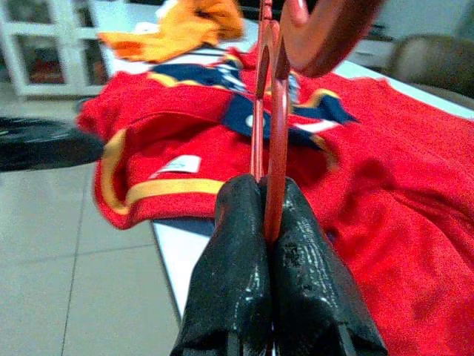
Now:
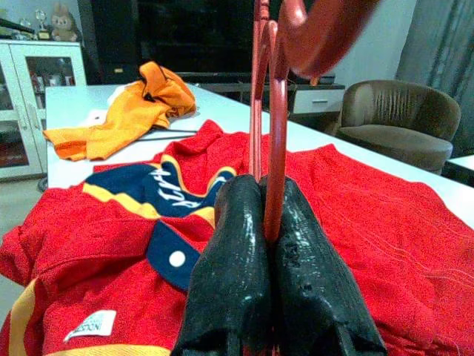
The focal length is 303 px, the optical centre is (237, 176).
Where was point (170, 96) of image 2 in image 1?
[221, 15]
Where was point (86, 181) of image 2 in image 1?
[151, 70]
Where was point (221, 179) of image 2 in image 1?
hidden
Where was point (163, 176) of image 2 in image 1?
[227, 70]
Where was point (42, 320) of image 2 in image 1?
[126, 164]
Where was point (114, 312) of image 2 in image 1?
[197, 158]
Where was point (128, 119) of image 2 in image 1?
[179, 31]
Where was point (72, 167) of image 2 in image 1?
[130, 66]
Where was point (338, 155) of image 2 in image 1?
[391, 89]
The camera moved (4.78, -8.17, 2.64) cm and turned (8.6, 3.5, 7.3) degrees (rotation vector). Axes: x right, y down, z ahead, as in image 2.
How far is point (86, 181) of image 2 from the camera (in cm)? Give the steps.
Match in image 1: (151, 70)
Lens distortion: small
With the camera's turn undone = (151, 70) rotated by (-8.6, -3.5, -7.3) degrees = (124, 130)
Shift in y = 130 - 181 = -51 px
Pixels from centre = 130 - 176 = -46 px
Depth = (focal length × move down - pixels from centre × move ahead) / shift = (303 × (-8.17) - (-46) × 2.64) / (-51) = (-2475.51 - (-121.44)) / (-51) = -2354.07 / (-51) = 46.2 cm
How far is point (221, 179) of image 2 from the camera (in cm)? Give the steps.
Match in image 1: hidden, so can't triangulate
Depth ≈ 39.5 cm
